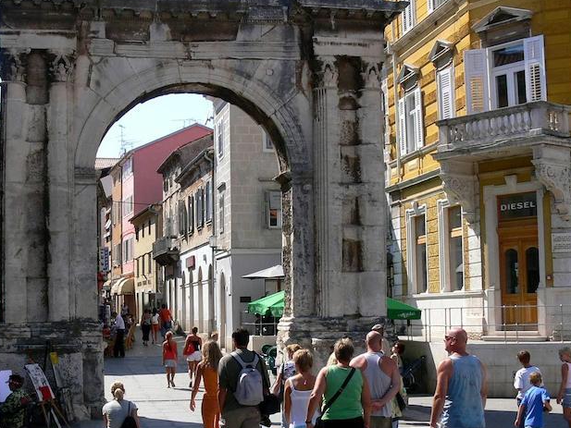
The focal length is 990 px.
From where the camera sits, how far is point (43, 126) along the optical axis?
17.4 m

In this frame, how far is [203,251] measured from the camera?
4620 cm

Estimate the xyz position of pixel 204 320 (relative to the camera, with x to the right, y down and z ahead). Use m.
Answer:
(-3.68, 4.86, 45.31)

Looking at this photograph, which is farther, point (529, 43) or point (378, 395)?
point (529, 43)

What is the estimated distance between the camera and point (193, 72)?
18.3m

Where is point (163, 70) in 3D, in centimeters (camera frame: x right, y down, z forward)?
(-225, -265, 1821)

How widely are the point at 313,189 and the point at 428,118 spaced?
1035 cm

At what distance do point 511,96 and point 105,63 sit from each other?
10.7 m

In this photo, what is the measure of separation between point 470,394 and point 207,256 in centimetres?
3571

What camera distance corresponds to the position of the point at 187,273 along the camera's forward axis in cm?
5109

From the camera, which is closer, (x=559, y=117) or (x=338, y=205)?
(x=338, y=205)

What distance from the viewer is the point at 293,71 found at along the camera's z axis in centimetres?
1863

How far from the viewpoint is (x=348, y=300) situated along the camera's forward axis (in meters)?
18.4

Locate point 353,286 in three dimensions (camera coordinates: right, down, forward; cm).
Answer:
(126, 133, 1845)

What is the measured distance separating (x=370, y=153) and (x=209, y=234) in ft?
85.8

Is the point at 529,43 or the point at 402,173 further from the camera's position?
the point at 402,173

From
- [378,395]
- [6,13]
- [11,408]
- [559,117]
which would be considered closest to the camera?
[378,395]

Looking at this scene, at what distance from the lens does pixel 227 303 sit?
39.5 metres

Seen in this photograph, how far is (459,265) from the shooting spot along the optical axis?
26.6 m

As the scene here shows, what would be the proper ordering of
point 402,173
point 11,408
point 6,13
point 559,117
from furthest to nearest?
point 402,173 → point 559,117 → point 6,13 → point 11,408

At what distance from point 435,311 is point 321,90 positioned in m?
10.5

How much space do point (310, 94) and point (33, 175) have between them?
5.33m

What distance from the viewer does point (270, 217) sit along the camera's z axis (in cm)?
3891
